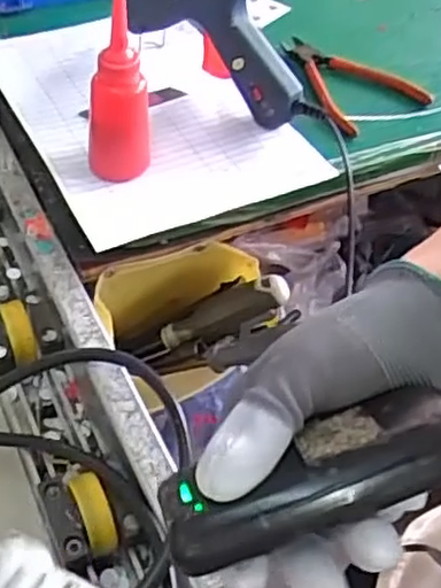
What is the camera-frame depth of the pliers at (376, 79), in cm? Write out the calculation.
Edges: (284, 47), (433, 102)
Real size across the view ≈ 14.3 cm
Size in the image = √((433 − 284)² + (102 − 47)²) = 159 px
Focal length ≈ 740 px
Depth = focal length × real size / size in the image = 740 × 14.3 / 159 = 66.6 cm
